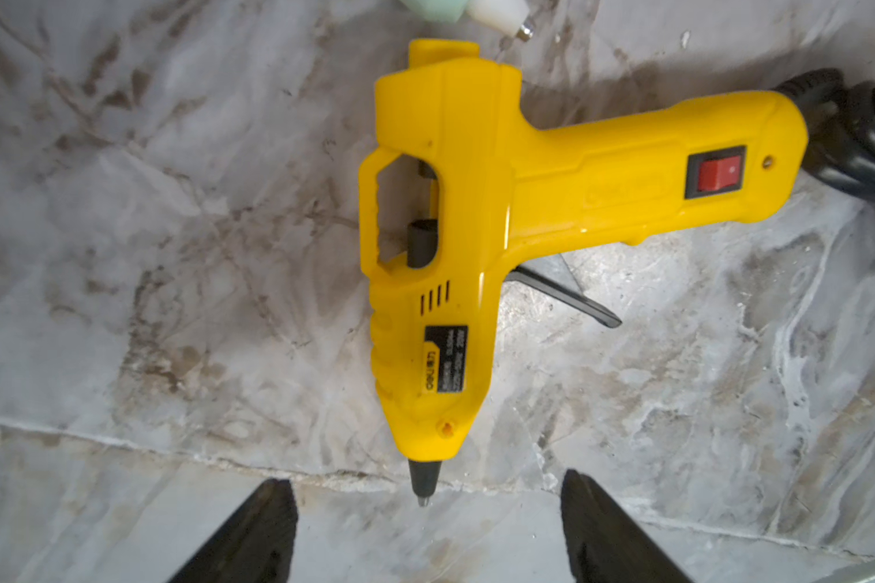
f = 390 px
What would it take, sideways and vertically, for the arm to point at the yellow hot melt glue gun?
Right: 1.0 inches; up: 2.4 inches

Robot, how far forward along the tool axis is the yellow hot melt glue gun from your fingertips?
1.2 inches

